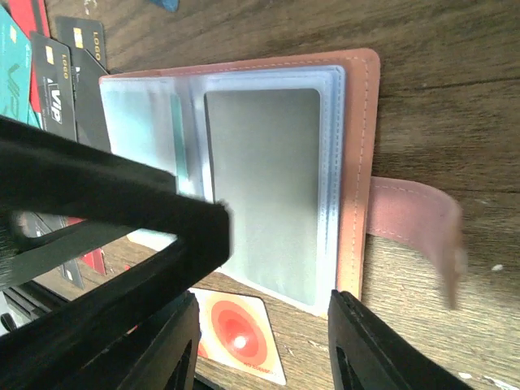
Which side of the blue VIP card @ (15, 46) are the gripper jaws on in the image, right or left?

right

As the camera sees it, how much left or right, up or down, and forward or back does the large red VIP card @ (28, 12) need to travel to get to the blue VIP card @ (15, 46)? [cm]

left 3.0 centimetres, down 1.1 centimetres, forward 2.6 centimetres

